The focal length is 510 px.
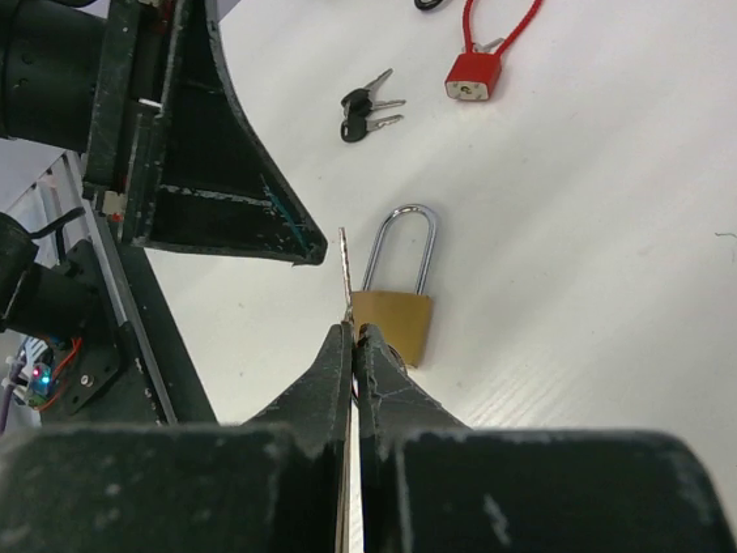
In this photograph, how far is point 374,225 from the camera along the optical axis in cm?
37.4

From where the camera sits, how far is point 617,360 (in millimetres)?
261

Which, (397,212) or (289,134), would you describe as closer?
(397,212)

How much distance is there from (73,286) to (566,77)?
1.467 feet

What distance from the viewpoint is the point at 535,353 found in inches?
11.09

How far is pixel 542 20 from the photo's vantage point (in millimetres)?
383

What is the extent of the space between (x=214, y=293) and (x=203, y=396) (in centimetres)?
8.6

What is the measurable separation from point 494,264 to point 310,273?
13.9 cm

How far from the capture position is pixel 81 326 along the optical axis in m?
0.462

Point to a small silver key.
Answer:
(344,266)

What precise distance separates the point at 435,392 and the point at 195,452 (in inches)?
10.85

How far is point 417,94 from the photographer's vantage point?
16.16 inches

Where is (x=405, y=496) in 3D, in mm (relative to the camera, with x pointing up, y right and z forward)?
(-14, 2, 33)

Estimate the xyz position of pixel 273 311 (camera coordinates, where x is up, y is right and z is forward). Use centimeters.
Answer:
(-2.7, -7.1, 38.5)

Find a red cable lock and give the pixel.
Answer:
[474, 77]

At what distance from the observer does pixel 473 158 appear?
0.357 metres

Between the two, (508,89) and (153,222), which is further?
(508,89)

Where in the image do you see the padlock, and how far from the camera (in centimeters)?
[392, 323], 31.2 centimeters

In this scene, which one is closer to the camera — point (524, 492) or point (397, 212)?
point (524, 492)

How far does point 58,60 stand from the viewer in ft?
0.603
